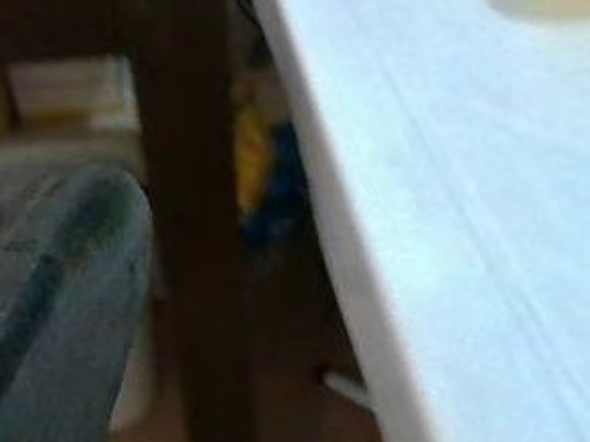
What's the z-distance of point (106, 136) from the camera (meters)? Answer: The scene depth at point (106, 136) is 1.033 meters.
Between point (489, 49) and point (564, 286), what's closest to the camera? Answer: When point (489, 49) and point (564, 286) are compared by distance to the camera, the closer is point (564, 286).
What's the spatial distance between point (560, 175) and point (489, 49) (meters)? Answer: The segment joining point (560, 175) and point (489, 49) has a length of 0.087 meters.
